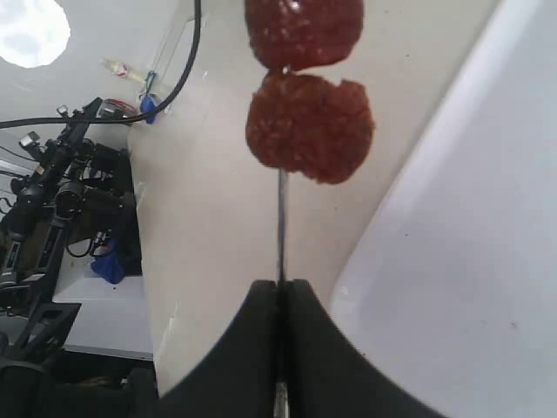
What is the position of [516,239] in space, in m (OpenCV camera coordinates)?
(0.108, 0.022, 0.196)

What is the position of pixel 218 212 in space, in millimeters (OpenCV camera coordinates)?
(-76, 27, 558)

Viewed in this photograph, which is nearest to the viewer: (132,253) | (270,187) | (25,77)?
(270,187)

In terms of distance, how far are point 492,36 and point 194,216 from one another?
493 mm

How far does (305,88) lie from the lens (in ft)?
0.319

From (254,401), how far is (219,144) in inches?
24.69

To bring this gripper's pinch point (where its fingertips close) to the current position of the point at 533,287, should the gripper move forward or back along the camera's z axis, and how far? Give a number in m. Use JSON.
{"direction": "forward", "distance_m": 0.062}

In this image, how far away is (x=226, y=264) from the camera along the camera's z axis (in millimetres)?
474

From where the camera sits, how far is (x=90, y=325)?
1335 millimetres

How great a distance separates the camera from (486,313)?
7.72 inches

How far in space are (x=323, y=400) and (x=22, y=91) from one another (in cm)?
235.0

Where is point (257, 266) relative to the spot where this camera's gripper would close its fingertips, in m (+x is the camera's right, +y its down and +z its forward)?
(-0.021, 0.037, 0.289)

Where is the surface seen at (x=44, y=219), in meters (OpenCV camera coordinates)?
(-0.639, 0.075, 1.192)

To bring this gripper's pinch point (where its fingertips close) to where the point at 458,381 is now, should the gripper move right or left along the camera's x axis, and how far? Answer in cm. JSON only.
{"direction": "right", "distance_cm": 8.1}

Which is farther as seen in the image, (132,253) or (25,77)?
(25,77)

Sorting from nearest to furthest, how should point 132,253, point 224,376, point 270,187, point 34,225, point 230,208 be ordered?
point 224,376 → point 270,187 → point 230,208 → point 34,225 → point 132,253

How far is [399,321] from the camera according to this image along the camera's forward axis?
236 mm

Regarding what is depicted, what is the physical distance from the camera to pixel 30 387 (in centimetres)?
44.6

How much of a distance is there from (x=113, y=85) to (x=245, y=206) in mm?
1921

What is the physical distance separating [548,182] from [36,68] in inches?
89.88

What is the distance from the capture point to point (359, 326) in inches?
10.27

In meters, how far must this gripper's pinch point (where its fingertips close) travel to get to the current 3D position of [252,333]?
0.034

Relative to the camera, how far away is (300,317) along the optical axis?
9.4 centimetres

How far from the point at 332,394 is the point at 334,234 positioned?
255mm

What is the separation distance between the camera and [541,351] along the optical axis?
0.171 metres

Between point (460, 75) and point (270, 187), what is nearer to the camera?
point (460, 75)

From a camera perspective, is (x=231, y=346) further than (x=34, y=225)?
No
